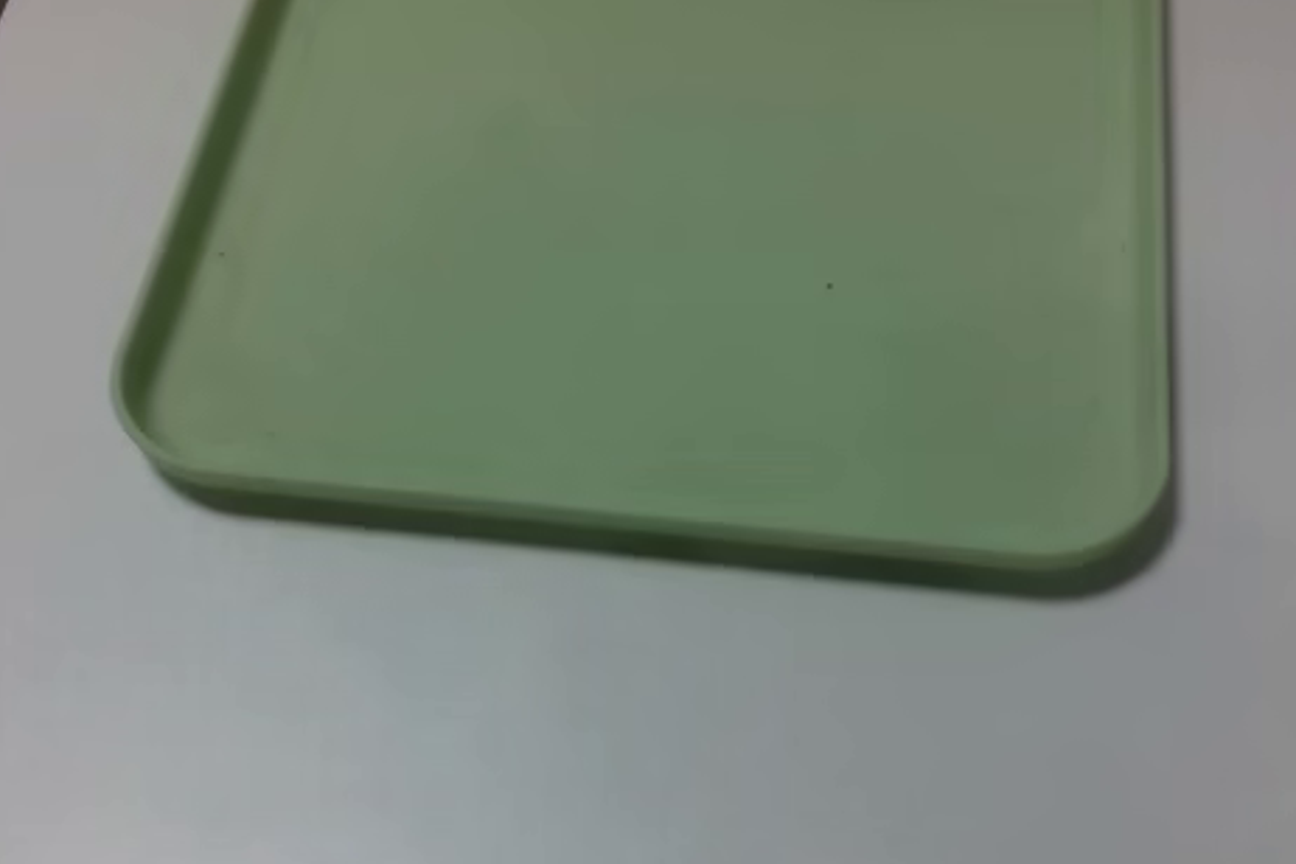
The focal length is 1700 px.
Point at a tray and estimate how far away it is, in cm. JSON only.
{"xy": [680, 223], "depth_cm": 47.1}
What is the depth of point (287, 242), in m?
0.472
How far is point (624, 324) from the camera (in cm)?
45.3
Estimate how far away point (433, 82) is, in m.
0.504
